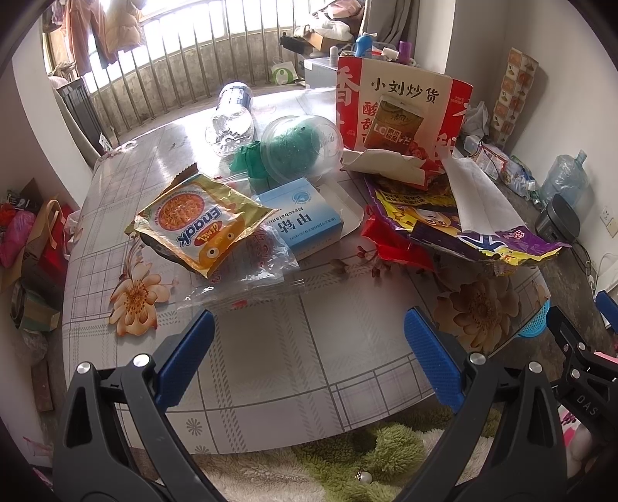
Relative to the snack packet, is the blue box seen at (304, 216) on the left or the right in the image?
Right
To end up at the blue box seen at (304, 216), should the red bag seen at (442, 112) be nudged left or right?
Left
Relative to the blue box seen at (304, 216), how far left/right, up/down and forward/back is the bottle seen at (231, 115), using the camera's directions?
10.4 cm to the left, 15.3 cm up and 7.2 cm forward
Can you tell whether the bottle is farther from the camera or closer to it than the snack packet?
Farther
